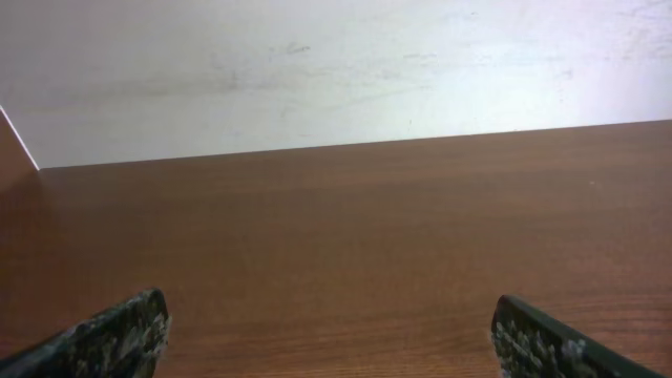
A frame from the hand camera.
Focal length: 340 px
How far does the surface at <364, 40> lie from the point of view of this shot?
0.543 m
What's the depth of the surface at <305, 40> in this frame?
0.541 m
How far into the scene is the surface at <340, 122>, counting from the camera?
0.611 m
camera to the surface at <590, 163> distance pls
0.500 m
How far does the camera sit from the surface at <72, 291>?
0.355 m
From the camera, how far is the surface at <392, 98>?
0.590 m
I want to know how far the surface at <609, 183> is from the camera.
0.452 m
